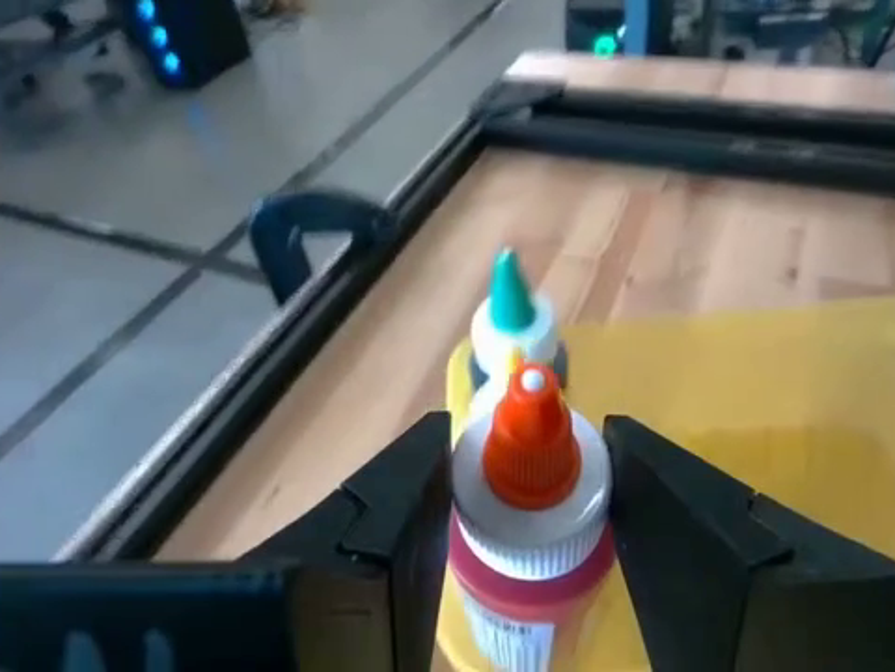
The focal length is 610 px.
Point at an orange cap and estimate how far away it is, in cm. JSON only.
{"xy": [530, 448], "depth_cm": 8.5}
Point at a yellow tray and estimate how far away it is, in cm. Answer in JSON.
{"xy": [849, 402], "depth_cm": 26.5}
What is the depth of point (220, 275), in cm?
185.3
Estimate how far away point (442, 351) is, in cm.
33.0
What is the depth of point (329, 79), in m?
2.90
